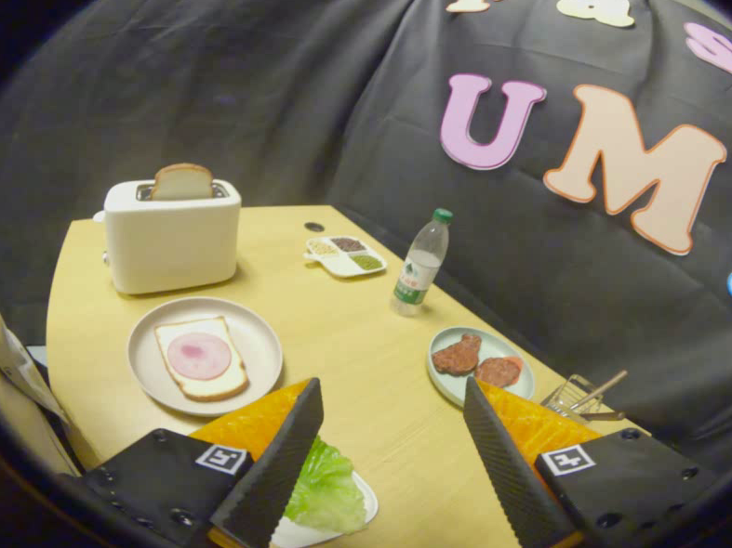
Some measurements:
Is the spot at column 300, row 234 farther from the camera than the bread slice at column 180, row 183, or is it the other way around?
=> spot at column 300, row 234
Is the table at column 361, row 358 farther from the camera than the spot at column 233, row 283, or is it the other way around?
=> spot at column 233, row 283
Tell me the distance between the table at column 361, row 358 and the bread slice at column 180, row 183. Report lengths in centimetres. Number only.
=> 40.4
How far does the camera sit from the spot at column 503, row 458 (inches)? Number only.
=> 3.0
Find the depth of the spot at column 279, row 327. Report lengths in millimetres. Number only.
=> 468
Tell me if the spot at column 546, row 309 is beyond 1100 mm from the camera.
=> No
